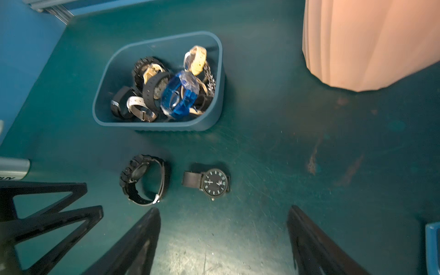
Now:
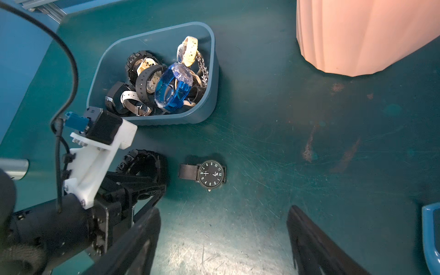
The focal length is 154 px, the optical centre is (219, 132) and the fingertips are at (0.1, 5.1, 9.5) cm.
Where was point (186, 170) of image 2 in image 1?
[190, 178]
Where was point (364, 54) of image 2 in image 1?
[370, 69]
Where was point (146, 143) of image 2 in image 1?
[151, 148]
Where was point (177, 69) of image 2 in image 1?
[184, 77]
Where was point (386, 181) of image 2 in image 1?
[390, 198]
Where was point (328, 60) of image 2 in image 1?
[334, 73]
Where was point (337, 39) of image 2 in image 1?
[344, 56]
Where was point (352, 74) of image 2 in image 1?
[357, 89]
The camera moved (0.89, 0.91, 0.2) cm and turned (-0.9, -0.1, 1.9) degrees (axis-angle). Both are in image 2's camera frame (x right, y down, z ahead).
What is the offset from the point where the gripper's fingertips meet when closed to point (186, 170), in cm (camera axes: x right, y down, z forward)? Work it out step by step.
In image 1: (190, 178)
Lens distortion: small
With the camera's turn undone = (190, 178) rotated by (0.9, 0.1, -1.9) degrees = (192, 176)
Shift in x = 192 - 186 = 6 px, too small to triangulate
Depth by eye ≈ 24.4 cm
Right of the camera ≈ -5.1 cm
Down from the camera ≈ 5.7 cm
Offset = (right, down, depth) - fingertips = (-5.1, 5.7, 24.4) - (0.1, 5.1, 9.5) = (-5.2, 0.6, 14.9) cm
Would closing now pinch that exact spot? no
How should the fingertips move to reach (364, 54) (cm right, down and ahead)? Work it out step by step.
In image 1: (370, 69)
Lens distortion: small, but non-square pixels can throw off triangulation
Depth by eye ≈ 17.7 cm
Right of the camera ≈ 16.7 cm
Down from the camera ≈ -8.3 cm
Offset = (right, down, depth) - fingertips = (16.7, -8.3, 17.7) - (0.1, 5.1, 9.5) = (16.6, -13.4, 8.2) cm
Would closing now pinch that exact spot? no
